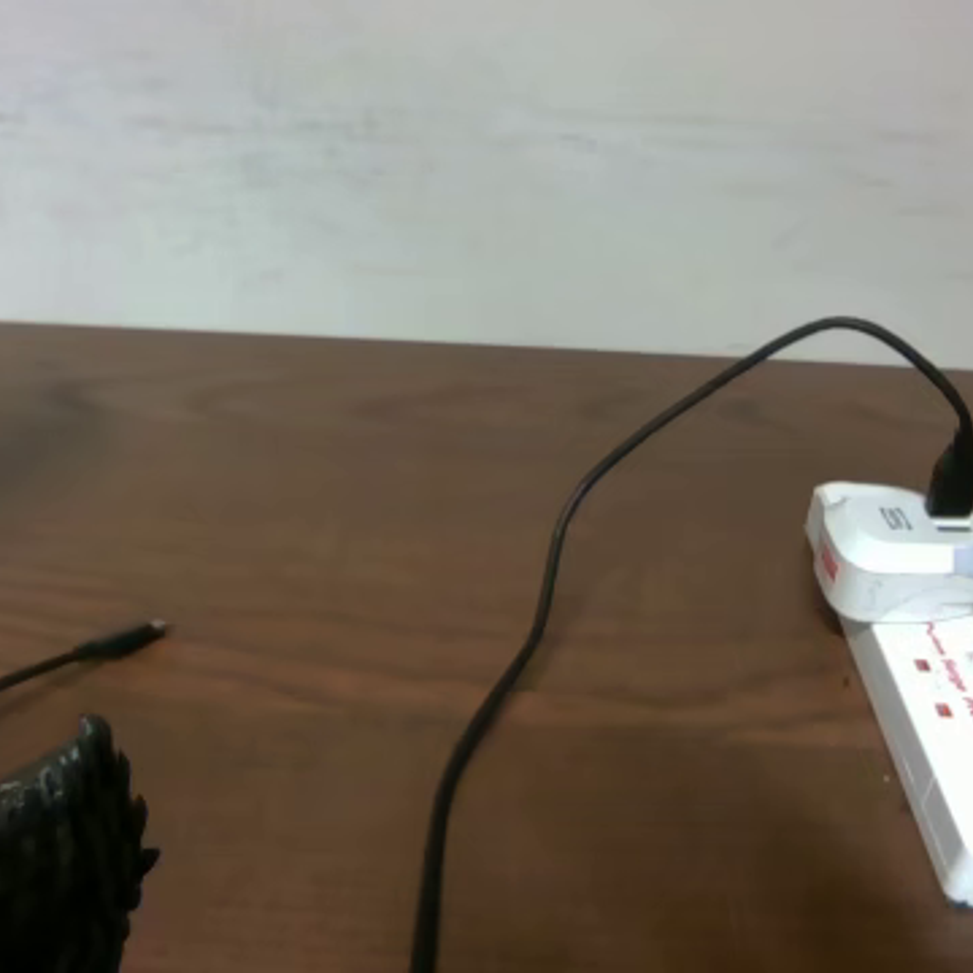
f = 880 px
<question>Lateral offset direction of the small black plug seen at [952, 487] relative to the TCP: left or right?</question>
<answer>Right.</answer>
<question>In the direction the gripper is pointing, how far off is the small black plug seen at [952, 487] in centimeters?</question>
<answer>Approximately 23.3 cm.</answer>
